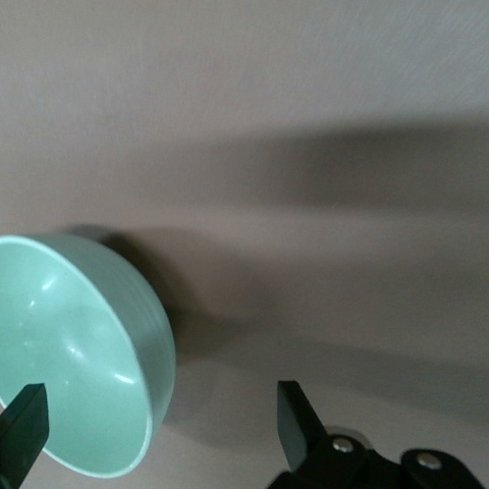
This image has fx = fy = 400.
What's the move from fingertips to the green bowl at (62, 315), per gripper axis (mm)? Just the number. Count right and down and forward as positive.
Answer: (-68, -6, +87)
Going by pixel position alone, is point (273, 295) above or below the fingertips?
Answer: above
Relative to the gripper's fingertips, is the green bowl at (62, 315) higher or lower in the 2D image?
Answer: higher
